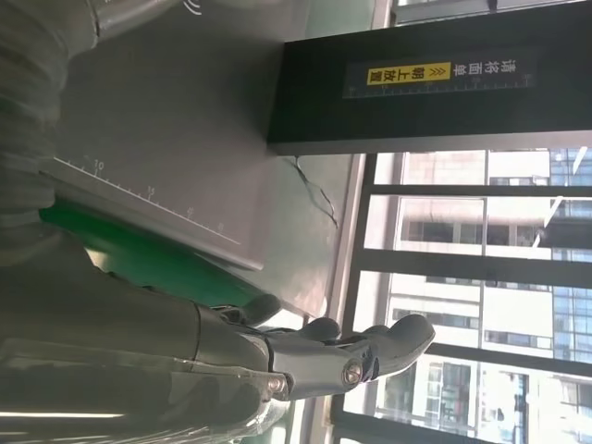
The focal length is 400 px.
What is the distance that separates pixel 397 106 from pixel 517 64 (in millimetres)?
116

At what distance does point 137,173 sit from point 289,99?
0.215 metres

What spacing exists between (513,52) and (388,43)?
0.125m

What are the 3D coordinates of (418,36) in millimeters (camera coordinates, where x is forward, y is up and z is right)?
(406, 193, 128)

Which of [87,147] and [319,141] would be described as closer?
[87,147]

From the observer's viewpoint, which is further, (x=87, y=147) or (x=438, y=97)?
(x=438, y=97)

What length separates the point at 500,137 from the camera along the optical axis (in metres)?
0.355

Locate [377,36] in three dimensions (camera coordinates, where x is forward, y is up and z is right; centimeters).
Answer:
(42.4, 20.0, 8.9)

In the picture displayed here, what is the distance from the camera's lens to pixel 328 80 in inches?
17.09

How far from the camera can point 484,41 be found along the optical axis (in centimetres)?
37.6

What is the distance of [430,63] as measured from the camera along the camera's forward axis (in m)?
0.393

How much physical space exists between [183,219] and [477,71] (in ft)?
1.001

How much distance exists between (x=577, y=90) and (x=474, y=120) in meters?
0.089

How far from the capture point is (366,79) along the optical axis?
0.416 meters

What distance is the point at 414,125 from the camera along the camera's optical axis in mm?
385

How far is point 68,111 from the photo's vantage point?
240mm

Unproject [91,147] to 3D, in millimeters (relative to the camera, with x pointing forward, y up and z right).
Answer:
(254, 46, -125)

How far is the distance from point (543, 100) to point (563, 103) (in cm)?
1.7

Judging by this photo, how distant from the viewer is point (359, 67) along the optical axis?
423 millimetres

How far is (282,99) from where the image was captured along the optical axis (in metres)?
0.448
